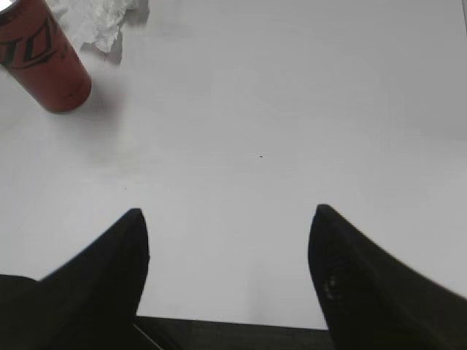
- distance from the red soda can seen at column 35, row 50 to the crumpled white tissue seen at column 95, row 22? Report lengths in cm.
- approximately 11.8 cm
